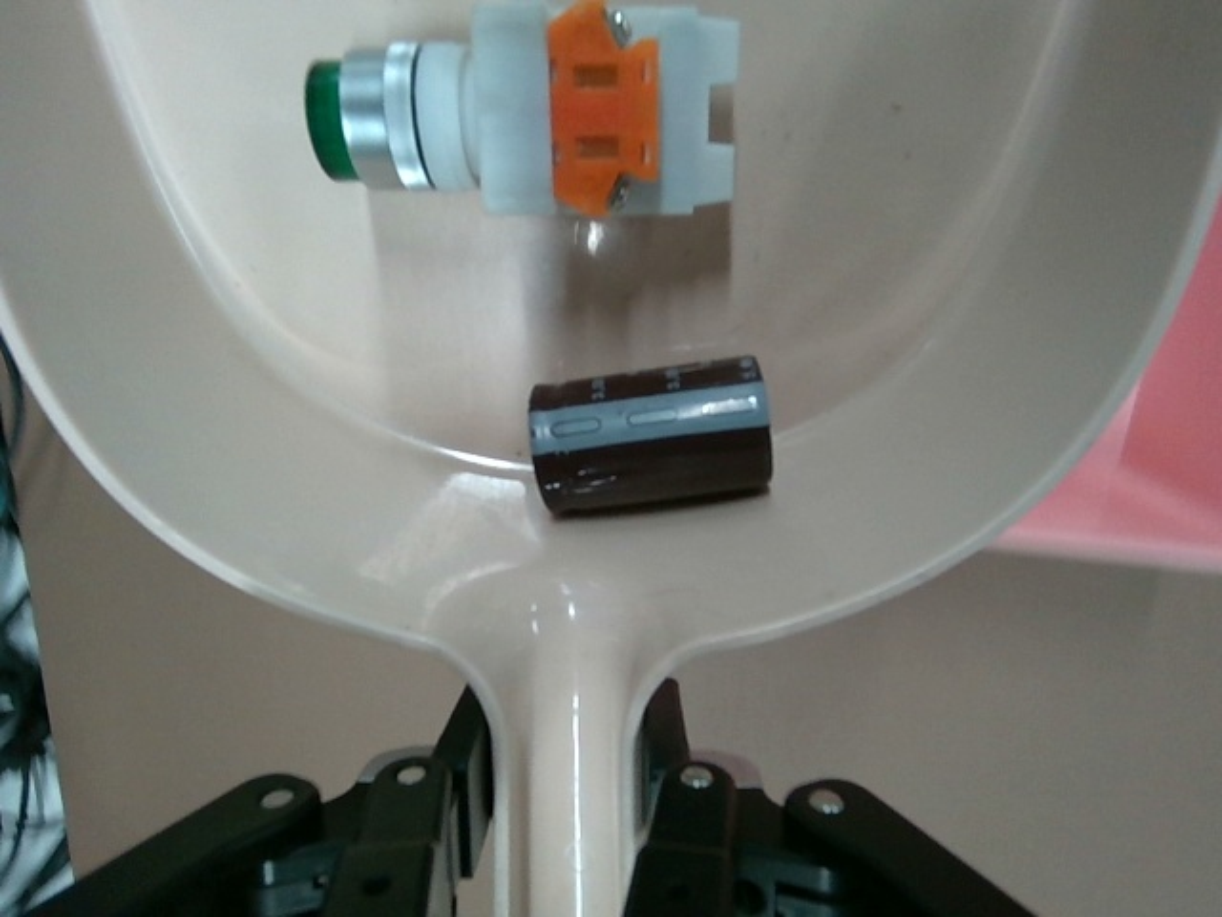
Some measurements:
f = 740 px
- Express the location of the dustpan relative to the camera as a 3D vector in centimeters, with the axes being x right, y down, z forward.
= (-8.3, -0.5, 15.7)
- Write the position of the cylinder relative to the camera as x, y, z, in centimeters, using the axes x right, y down, z forward.
= (0.8, -0.6, 16.7)
